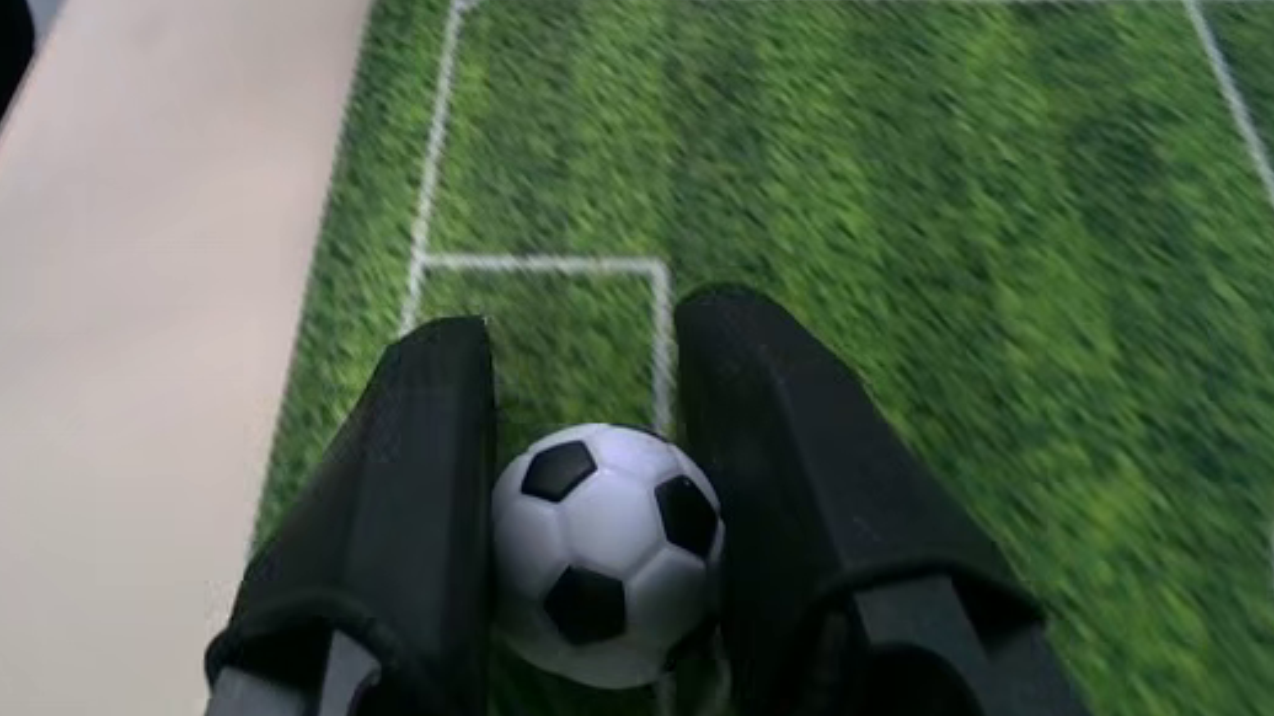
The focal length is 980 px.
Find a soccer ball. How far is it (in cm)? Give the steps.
Position in the image: (606, 552)
Edges: (608, 424), (608, 690)
Size in the image = 690 − 424 = 266 px
Real size ≈ 2.1 cm
Distance = focal length × real size / size in the image = 980 × 2.1 / 266 = 7.7 cm
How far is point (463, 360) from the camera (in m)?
0.086
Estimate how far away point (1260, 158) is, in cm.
12.5
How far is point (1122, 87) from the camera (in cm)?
13.3
